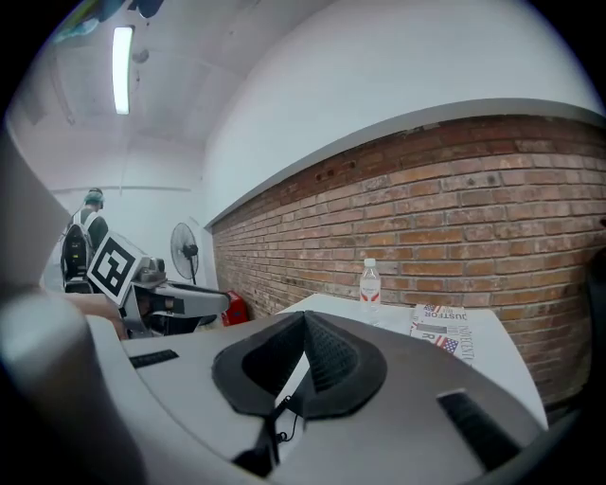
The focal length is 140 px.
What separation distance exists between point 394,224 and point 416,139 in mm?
353

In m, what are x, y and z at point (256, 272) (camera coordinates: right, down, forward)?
(-0.436, 0.285, 1.255)

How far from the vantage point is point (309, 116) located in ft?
1.833

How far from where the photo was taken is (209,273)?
89.93 inches

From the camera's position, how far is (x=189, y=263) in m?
1.741

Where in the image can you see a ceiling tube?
(123, 69)

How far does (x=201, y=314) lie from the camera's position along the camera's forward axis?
0.472 ft

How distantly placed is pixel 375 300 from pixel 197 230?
110.51 inches

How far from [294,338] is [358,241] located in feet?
1.920

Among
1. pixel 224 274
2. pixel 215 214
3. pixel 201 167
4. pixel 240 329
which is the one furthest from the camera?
pixel 201 167

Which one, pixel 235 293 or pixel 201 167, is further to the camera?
pixel 201 167

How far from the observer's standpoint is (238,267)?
1554mm

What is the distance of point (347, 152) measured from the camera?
0.604 m

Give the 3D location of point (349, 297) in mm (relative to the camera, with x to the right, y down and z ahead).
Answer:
(221, 273, 645)

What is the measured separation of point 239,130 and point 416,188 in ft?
4.961

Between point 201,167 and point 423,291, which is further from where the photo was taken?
point 201,167

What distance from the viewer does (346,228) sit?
25.40 inches

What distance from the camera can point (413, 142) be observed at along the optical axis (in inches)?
16.17
